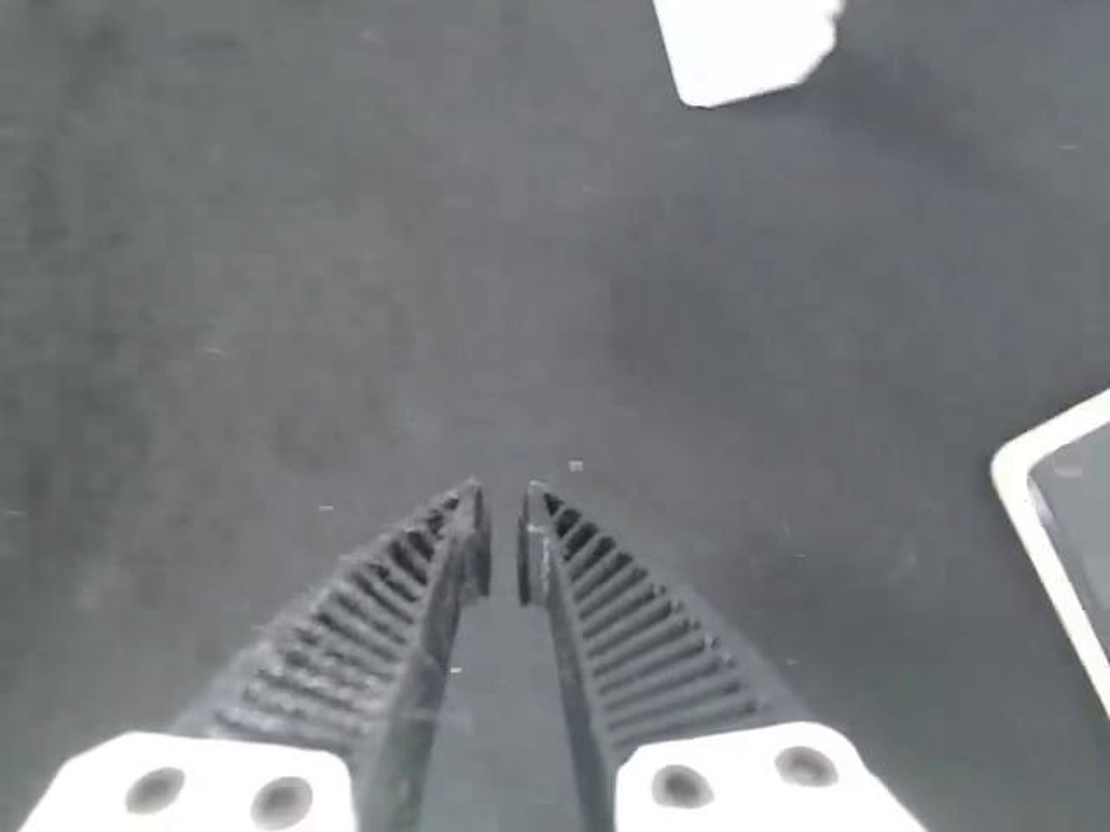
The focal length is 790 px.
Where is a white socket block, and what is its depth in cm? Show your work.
Position in the image: (746, 42)
Edges: (666, 53), (829, 53)
Span in pixels = 829 - 666 = 163 px
True span ≈ 3.9 cm
Distance = focal length · true span / span in pixels = 790 · 3.9 / 163 = 18.9 cm
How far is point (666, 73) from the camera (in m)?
0.192
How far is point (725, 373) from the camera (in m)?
0.190
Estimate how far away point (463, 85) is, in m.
0.191
